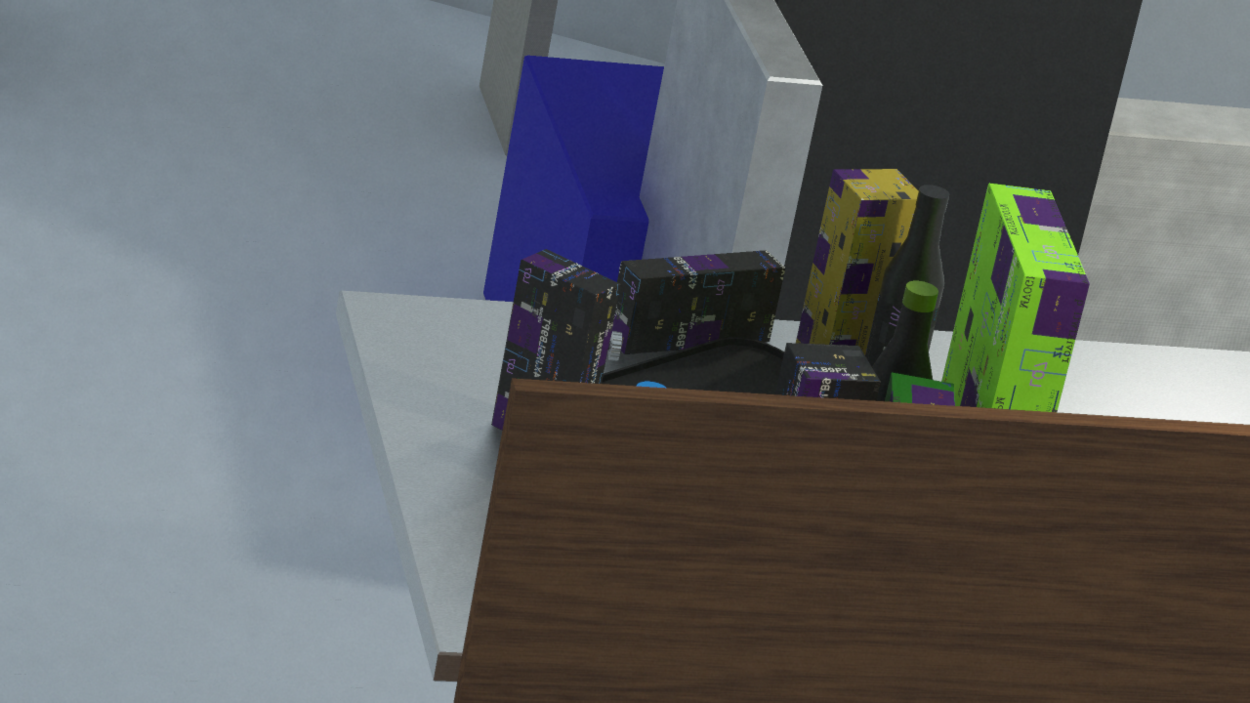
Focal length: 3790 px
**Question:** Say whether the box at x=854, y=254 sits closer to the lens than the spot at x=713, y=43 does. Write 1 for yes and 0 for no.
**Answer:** 1

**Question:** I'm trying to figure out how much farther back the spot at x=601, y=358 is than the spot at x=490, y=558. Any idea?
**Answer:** 52cm

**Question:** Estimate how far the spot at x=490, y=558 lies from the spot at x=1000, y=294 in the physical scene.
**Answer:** 67cm

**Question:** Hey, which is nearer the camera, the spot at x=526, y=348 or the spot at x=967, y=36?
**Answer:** the spot at x=526, y=348

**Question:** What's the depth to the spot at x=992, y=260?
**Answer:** 350cm

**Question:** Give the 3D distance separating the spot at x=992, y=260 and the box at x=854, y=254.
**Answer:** 25cm

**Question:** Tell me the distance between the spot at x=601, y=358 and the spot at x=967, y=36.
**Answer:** 166cm

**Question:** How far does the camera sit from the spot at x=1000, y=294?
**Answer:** 345cm

